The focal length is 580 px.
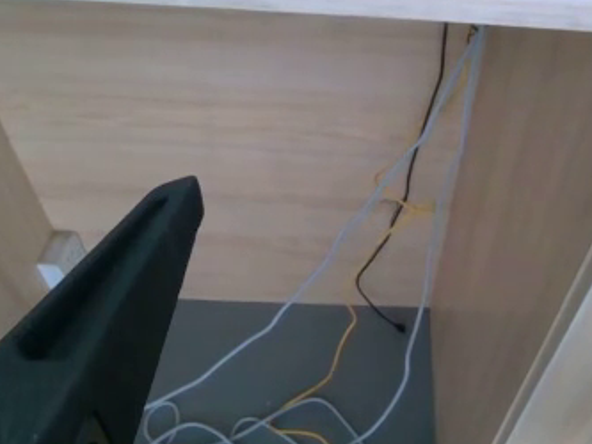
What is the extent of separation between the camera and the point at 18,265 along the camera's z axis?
44.43 inches

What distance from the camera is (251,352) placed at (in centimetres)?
127.4

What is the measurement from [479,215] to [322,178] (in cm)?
32.6

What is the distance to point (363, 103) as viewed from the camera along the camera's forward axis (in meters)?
0.92

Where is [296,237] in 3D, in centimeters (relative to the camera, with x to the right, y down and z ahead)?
(0.4, 3.0, 117.9)

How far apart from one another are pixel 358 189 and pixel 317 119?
0.16m

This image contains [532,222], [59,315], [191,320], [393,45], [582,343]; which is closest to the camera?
[59,315]

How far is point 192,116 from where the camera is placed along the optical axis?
3.253 feet

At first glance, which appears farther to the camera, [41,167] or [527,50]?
[41,167]

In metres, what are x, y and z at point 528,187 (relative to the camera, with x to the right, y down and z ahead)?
(0.238, -0.035, 0.582)

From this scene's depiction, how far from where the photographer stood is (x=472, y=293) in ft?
2.79

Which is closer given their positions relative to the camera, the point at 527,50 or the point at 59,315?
the point at 59,315

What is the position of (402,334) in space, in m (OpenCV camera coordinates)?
(0.230, 0.242, 1.261)

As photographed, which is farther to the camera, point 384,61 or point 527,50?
point 384,61

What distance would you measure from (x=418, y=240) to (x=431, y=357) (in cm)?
26.8

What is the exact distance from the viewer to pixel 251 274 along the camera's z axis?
128.1 cm

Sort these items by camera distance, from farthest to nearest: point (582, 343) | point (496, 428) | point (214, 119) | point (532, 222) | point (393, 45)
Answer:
point (214, 119), point (393, 45), point (496, 428), point (532, 222), point (582, 343)

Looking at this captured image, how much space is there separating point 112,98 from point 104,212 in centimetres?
28.0

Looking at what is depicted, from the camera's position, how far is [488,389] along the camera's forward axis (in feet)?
2.36

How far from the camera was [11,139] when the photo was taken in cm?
108.5

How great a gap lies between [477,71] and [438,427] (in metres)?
0.68

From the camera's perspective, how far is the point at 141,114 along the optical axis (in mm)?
1004

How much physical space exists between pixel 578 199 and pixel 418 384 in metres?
0.83
